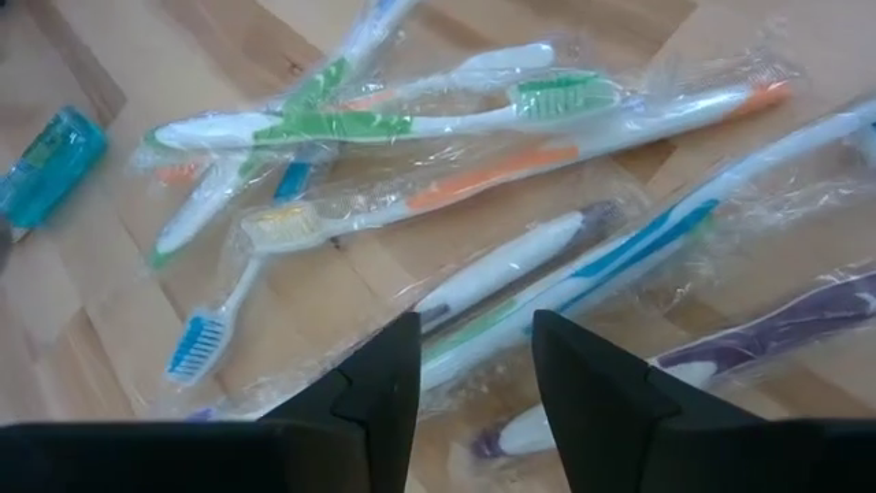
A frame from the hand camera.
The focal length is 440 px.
**Question:** What lateral and vertical jog brings the TCP onto the line toward the toothbrush @ (835, 307)? Report lengths in inches. Tell me briefly.
**Answer:** 3.5 inches right and 0.2 inches up, roughly.

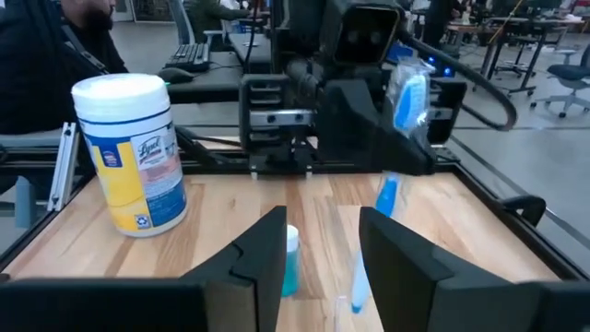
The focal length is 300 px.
**Question:** What lateral and vertical jog brings the TCP onto the line toward the blue bottle @ (291, 290)? Report lengths in inches. Tell me briefly.
**Answer:** 0.6 inches left and 8.4 inches down, roughly.

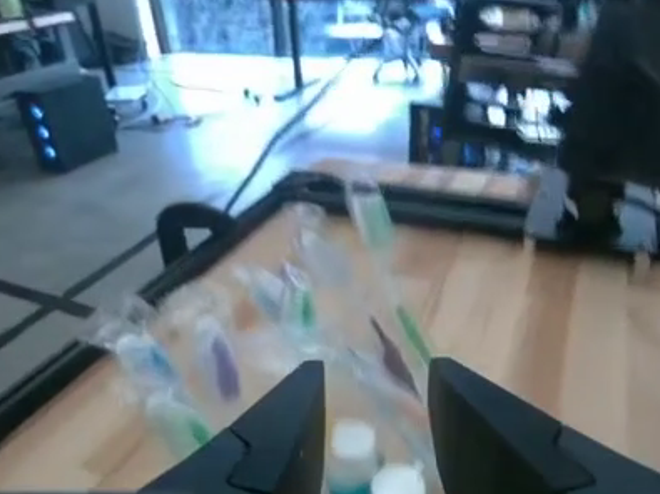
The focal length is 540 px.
**Question:** What lateral and vertical jog brings the TCP onto the line toward the white cap @ (398, 488)? Report lengths in inches. Tell me briefly.
**Answer:** 0.7 inches right and 4.0 inches down, roughly.

